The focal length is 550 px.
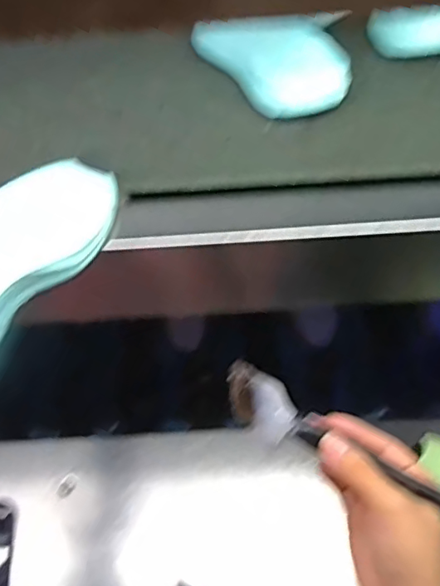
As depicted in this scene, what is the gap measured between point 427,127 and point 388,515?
31.6 cm

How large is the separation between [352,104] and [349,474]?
1.023 feet

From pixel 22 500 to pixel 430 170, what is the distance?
0.59 metres

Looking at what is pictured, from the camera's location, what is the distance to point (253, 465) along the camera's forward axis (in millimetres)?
736

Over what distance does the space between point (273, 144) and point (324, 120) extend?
53 millimetres

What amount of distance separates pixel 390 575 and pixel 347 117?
13.75 inches

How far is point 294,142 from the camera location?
0.47m

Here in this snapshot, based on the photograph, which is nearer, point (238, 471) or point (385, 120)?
point (385, 120)

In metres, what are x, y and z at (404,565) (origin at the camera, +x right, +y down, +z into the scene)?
(0.103, 0.155, 0.334)

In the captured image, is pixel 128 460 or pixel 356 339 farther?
pixel 356 339

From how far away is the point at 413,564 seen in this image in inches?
13.14

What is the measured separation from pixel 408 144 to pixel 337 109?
0.07 meters

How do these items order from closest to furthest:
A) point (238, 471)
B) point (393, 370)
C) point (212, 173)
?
point (212, 173) < point (238, 471) < point (393, 370)

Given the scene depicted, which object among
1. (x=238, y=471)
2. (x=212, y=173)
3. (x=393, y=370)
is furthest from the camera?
(x=393, y=370)

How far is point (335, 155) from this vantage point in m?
0.47

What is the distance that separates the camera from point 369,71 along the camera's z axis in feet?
1.74

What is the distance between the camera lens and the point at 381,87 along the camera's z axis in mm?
517

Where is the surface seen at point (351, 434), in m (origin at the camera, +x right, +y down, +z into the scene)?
(0.084, 0.093, 0.379)

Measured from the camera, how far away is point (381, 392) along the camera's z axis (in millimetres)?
835

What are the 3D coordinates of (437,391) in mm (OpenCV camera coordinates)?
(305, 140, 845)

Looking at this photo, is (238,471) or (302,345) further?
(302,345)

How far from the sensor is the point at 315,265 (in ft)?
2.79

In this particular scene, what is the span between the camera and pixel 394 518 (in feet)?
1.12
